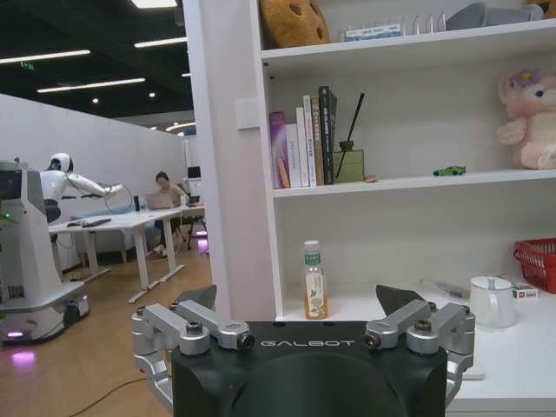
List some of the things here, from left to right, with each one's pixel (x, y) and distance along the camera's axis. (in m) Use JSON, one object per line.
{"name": "white table", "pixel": [135, 221], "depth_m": 3.473}
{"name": "laptop", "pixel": [155, 201], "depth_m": 4.665}
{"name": "book", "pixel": [277, 124], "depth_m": 0.919}
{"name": "brown plush toy", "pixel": [289, 23], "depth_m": 0.827}
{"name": "book", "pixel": [291, 129], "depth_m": 0.914}
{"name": "book", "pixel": [300, 115], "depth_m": 0.904}
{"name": "book", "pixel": [307, 99], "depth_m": 0.894}
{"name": "book", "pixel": [314, 100], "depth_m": 0.895}
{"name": "book", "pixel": [327, 101], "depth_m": 0.893}
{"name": "green glass diffuser bottle", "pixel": [348, 163], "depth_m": 0.970}
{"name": "green toy car", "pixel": [451, 170], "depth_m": 0.914}
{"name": "white mug", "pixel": [492, 301], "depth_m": 0.771}
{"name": "white table", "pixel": [517, 363], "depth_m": 0.652}
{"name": "small white box", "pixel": [520, 291], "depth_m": 0.925}
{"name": "pink plush toy", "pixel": [529, 96], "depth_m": 0.923}
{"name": "red plastic basket", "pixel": [537, 258], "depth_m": 0.949}

